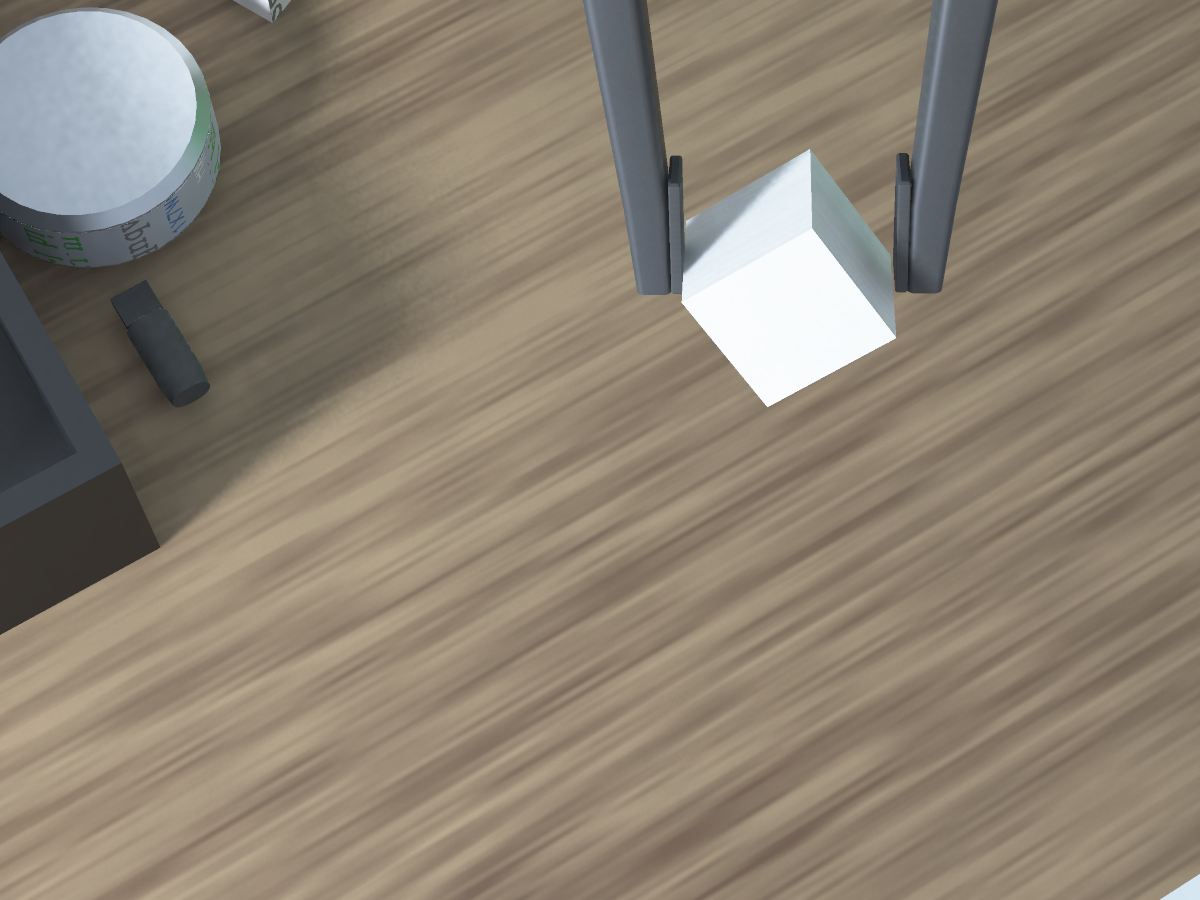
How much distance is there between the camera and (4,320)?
0.741m

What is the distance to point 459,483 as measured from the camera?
804mm

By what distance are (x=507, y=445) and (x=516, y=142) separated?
0.113 metres

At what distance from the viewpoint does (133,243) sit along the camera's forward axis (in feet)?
2.680

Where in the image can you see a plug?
(161,345)

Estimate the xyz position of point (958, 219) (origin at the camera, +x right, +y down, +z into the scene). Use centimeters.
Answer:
(12.3, -7.9, 84.2)

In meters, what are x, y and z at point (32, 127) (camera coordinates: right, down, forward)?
(-0.187, -0.106, 0.811)

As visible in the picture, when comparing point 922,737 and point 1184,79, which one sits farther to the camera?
point 1184,79

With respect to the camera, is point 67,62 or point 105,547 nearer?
point 105,547

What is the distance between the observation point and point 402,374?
818 millimetres

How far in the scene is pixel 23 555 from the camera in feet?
2.433

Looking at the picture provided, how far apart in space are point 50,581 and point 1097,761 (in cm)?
33.3

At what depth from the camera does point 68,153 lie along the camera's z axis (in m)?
0.807

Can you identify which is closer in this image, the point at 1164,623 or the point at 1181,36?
the point at 1164,623

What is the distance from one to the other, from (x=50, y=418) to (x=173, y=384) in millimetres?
43

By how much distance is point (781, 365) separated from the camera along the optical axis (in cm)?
46.6

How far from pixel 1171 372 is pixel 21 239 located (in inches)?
15.20

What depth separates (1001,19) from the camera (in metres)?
0.872
